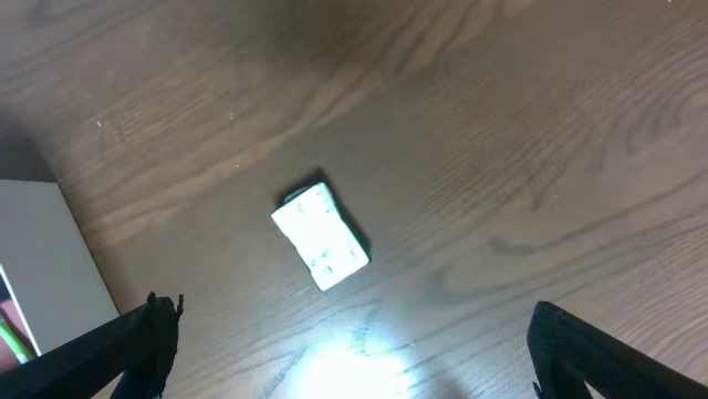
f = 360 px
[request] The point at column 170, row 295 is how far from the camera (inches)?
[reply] That's 14.1 in.
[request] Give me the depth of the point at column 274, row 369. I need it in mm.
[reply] Approximately 355 mm.
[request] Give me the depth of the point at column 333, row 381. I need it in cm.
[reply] Roughly 35.3 cm from the viewpoint.
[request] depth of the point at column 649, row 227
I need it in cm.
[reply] 35.0 cm, roughly.
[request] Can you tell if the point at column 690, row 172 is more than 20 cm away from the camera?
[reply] yep
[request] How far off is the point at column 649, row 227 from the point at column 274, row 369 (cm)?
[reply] It's about 39.6 cm.
